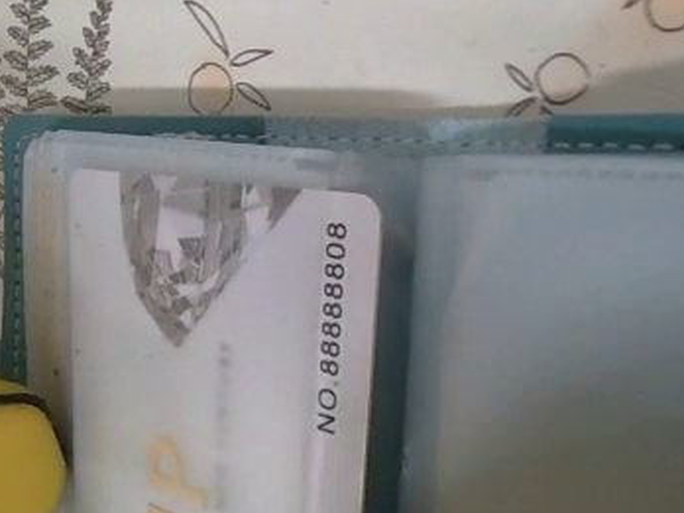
what is distance between the spot at (126, 164) and the spot at (590, 191)
I need it in mm. Format: JSON

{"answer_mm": 63}

distance from camera to the spot at (590, 191)? I need it in mm. Format: JSON

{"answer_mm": 73}

Please compute the straight-line distance between the spot at (313, 57) and the spot at (213, 227). I need it in mm. Format: JSON

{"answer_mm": 27}

The spot at (500, 175) is how far from the camera? I need it in mm. Format: JSON

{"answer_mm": 78}

